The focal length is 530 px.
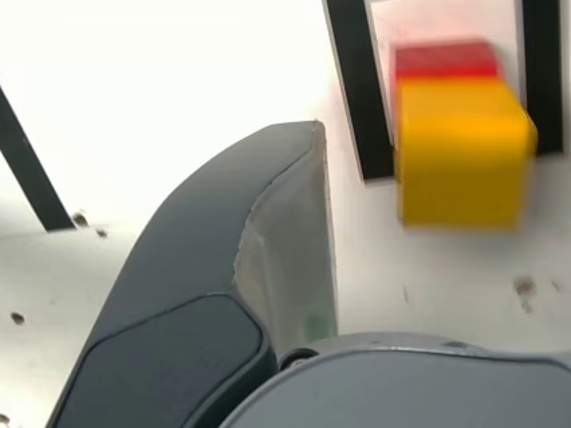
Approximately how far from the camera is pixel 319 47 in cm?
22.9

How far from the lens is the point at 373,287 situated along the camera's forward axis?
29.7 cm

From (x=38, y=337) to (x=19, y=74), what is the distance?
0.616 feet

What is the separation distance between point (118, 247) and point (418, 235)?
172mm

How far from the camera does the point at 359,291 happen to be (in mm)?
299

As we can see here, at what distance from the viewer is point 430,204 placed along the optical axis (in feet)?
0.56

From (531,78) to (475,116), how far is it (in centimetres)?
8.3

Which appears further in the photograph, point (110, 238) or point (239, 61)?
point (110, 238)

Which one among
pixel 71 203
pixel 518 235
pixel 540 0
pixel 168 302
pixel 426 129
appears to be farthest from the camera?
pixel 71 203

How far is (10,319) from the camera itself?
1.193ft

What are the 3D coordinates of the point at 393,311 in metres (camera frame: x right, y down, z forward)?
(0.063, 0.056, 0.304)

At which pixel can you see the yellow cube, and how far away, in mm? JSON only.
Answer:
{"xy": [465, 149], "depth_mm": 160}

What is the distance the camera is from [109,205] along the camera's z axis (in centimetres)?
29.8

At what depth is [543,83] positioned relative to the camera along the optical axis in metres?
0.22

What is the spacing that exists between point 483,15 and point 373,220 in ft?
0.37

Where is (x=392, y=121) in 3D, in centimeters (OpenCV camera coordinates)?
(5.0, -4.4, 24.2)

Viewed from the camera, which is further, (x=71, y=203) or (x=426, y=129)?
(x=71, y=203)

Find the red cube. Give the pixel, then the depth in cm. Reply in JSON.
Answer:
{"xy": [445, 62], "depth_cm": 19.5}

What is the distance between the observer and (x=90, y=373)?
71 mm
